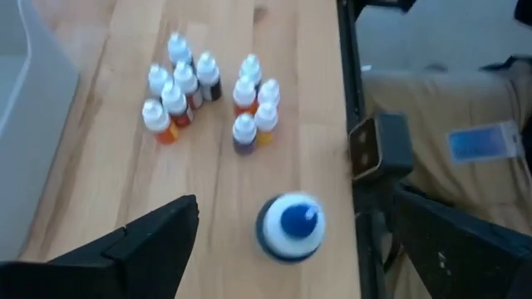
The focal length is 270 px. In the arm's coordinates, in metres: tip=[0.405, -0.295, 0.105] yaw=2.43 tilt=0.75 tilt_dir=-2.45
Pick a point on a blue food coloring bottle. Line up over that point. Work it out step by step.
Blue food coloring bottle: at (290, 226)
Where the gripper would land: (289, 203)
Offset right in the image ≈ 0.001 m
Offset up in the image ≈ -0.010 m
Image right, in the arm's axes = (cos(yaw), sin(yaw)) = (cos(2.43), sin(2.43)) = (-0.757, 0.653)
Image up, in the arm's axes = (-sin(yaw), cos(yaw)) = (-0.653, -0.757)
Move = offset right * image right + offset up * image up = 0.001 * (-0.757, 0.653) + (-0.010) * (-0.653, -0.757) = (0.006, 0.008) m
New position = tip + move = (0.405, -0.295) + (0.006, 0.008) = (0.411, -0.287) m
Distance to move = sqrt(0.006^2 + 0.008^2) = 0.010 m
Lined up already (within 0.02 m)? 0.010 < 0.02, so yes
